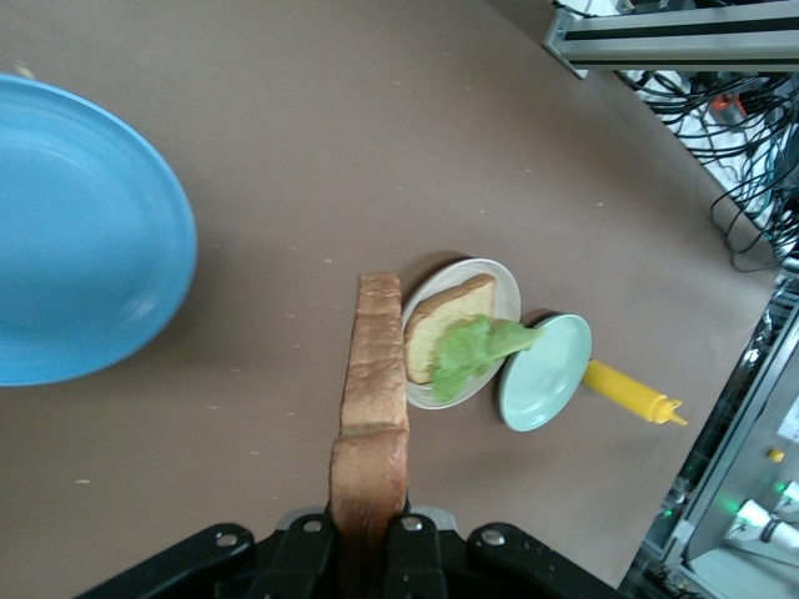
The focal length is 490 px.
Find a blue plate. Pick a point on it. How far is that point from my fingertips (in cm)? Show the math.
Where the fingertips would meet: at (373, 487), depth ≈ 16.4 cm
Blue plate: at (98, 237), depth ≈ 34.2 cm
Forward = object depth - fingertip depth = 34.2 - 16.4 = 17.8 cm
Right of the fingertips ≈ -20.8 cm
Down from the fingertips ≈ -11.0 cm
Distance = sqrt(forward^2 + right^2 + down^2) = sqrt(17.8^2 + (-20.8)^2 + (-11.0)^2) = 29.5 cm
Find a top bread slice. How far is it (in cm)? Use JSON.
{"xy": [458, 305], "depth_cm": 56.9}
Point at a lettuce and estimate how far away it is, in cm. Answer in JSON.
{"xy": [476, 343], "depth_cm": 57.8}
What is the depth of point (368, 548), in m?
0.114
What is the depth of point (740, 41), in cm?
39.6
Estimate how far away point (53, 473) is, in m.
0.390
